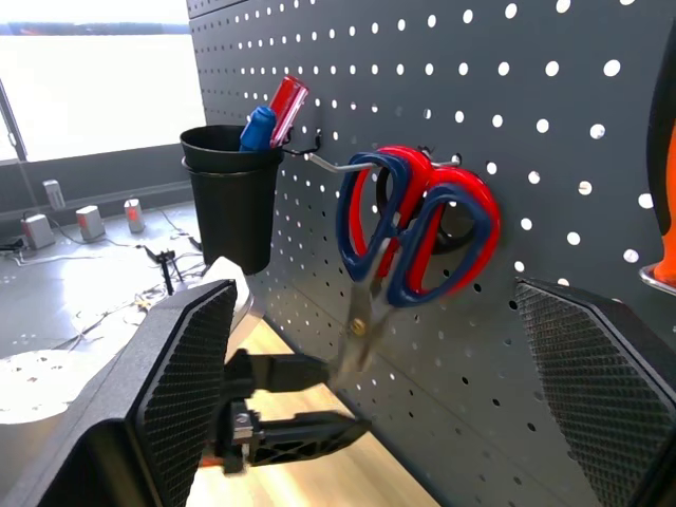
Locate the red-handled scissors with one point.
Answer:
(408, 228)

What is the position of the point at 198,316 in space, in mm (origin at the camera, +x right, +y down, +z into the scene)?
(-25, 12, 79)

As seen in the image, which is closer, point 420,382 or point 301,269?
point 420,382

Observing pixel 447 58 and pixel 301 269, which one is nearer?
pixel 447 58

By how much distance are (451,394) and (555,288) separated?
0.219 metres

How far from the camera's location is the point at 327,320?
434 millimetres

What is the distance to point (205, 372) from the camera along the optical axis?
82 millimetres

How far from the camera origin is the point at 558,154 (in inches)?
7.15

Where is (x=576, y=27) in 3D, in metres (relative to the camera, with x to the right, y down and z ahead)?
(0.098, -0.091, 0.165)

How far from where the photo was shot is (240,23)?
16.13 inches

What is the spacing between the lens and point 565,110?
17.5 cm

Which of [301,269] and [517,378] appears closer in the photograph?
[517,378]

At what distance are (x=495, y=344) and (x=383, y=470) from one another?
199 millimetres

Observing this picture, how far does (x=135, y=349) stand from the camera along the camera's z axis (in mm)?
70

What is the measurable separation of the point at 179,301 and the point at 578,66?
0.177 meters

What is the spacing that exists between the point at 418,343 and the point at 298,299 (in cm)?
20.3

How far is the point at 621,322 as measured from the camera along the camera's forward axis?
76 millimetres

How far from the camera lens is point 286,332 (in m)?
0.537
